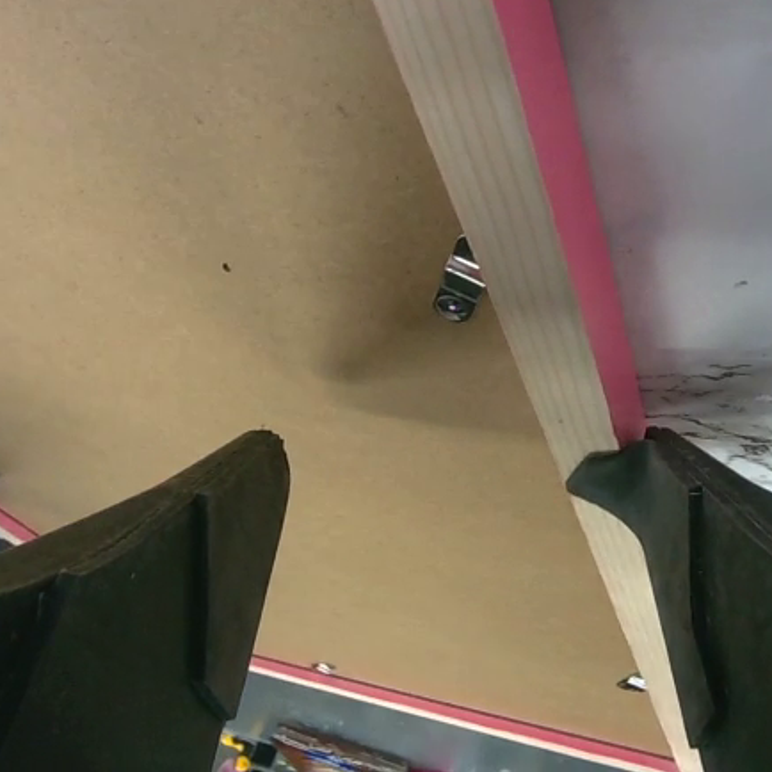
**Which side, right or left, should the arm veer to avoid clipping the pink bar located at (530, 48)?
(A) right
(B) left**
B

**If a horizontal line swept up the image from its bottom edge, which would it touch first, the pink bar located at (530, 48) or the small metal clip located at (459, 289)?
(A) the pink bar
(B) the small metal clip**
B

**A horizontal line sweeps up the photo from the bottom edge. Which of the pink bar located at (530, 48) or the small metal clip located at (459, 289) does it touch first?
(A) the small metal clip
(B) the pink bar**
A

